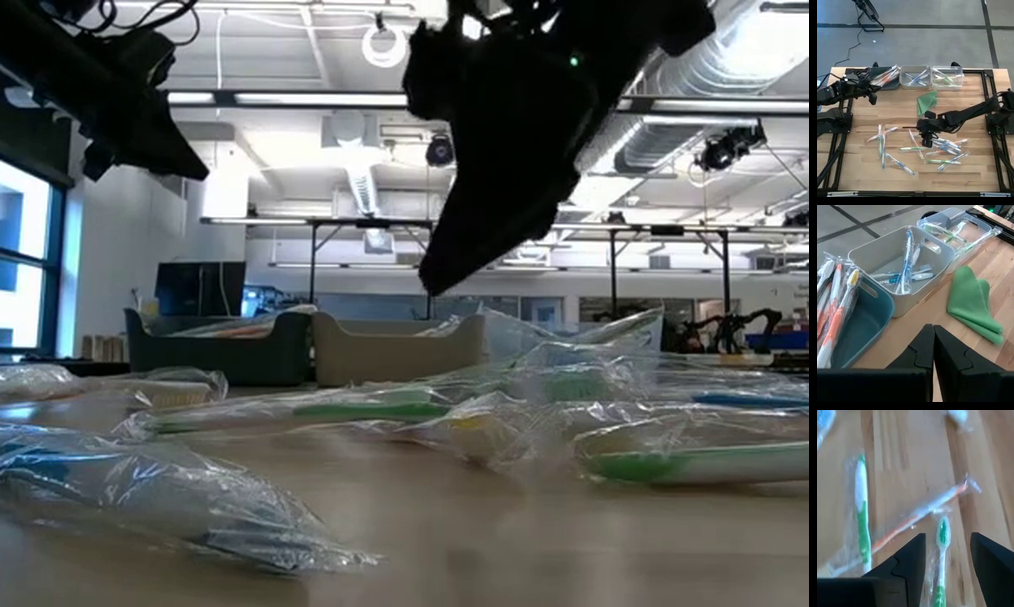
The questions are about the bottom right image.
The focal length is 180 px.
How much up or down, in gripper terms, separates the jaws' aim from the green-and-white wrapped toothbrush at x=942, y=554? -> down 47 millimeters
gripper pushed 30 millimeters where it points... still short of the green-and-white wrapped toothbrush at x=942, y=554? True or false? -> true
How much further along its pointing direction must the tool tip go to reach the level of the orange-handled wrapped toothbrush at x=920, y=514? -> 67 millimeters
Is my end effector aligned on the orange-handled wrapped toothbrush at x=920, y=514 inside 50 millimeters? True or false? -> true
